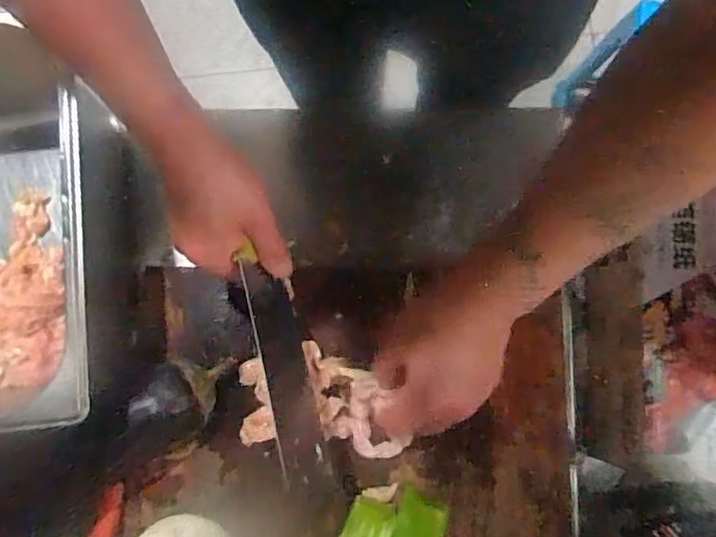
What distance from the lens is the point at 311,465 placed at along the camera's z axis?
493 millimetres

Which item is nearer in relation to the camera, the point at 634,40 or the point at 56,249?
the point at 634,40

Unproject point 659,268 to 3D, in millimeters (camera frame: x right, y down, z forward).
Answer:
(250, 0, 459)

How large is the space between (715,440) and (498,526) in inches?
7.33

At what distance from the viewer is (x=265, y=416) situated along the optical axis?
493 mm

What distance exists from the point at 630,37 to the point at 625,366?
11.16 inches

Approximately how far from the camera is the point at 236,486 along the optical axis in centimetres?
49.6

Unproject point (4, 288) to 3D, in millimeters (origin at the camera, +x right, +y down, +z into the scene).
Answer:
(-325, 17, 530)

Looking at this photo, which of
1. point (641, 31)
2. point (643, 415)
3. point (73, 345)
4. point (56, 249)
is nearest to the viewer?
point (641, 31)

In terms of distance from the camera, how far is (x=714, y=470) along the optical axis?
43.7 cm

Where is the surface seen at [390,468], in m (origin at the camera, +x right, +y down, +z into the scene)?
(0.029, 0.170, 0.492)

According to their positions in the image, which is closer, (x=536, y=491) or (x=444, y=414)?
(x=444, y=414)

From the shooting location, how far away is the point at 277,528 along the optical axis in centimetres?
49.0

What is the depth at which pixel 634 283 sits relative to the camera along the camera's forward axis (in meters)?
0.475

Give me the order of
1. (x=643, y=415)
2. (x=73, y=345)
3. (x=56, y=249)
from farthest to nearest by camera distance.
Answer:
(x=56, y=249), (x=643, y=415), (x=73, y=345)

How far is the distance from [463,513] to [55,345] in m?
0.386

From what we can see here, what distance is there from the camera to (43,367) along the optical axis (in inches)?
20.18

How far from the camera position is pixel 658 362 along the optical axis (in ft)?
1.494

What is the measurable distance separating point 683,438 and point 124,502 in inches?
18.56

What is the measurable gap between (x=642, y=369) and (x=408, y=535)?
23.1cm

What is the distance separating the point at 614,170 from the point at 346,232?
22.6 centimetres

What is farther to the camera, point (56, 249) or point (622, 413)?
point (56, 249)

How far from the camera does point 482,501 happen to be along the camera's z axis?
0.482 meters
